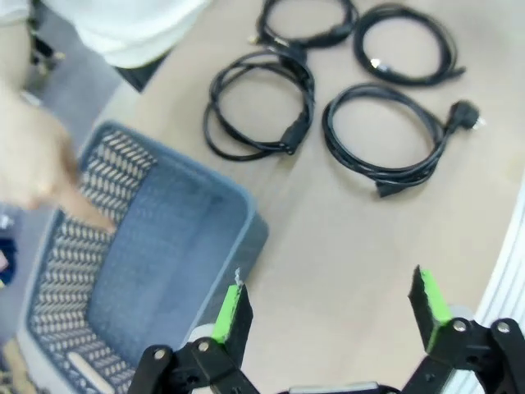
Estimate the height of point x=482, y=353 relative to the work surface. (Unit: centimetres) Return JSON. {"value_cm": 26.8}
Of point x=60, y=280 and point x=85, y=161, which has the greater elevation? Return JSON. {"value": "point x=85, y=161"}
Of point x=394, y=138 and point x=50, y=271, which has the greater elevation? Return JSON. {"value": "point x=50, y=271"}
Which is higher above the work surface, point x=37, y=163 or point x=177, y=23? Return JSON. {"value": "point x=37, y=163"}
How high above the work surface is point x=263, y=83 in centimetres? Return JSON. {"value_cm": 0.0}
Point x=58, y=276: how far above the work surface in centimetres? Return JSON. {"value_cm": 8.3}
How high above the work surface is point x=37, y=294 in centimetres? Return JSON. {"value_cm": 10.9}
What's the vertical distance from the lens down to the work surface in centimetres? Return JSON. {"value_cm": 36.1}
